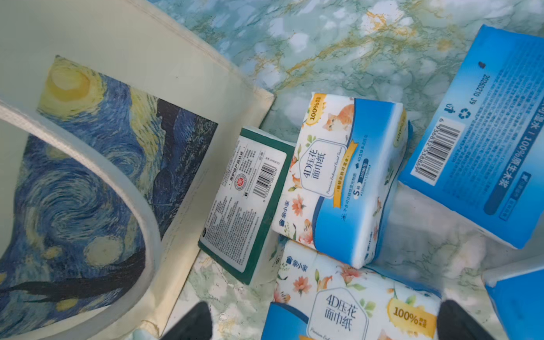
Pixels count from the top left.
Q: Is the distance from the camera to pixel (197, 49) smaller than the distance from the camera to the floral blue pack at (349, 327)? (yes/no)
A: no
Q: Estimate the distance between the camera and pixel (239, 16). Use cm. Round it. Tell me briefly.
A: Somewhere near 44 cm.
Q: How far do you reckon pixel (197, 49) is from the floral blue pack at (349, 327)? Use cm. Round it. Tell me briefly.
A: About 27 cm.
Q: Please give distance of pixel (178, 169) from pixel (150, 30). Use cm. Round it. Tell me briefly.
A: Looks like 13 cm.
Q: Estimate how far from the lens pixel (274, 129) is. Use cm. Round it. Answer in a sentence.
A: It's 35 cm away.
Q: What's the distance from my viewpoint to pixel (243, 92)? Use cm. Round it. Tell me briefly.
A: Roughly 33 cm from the viewpoint.
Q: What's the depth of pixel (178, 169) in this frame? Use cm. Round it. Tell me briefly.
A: 31 cm.
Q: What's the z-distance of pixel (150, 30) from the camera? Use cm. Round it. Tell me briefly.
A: Maybe 24 cm.
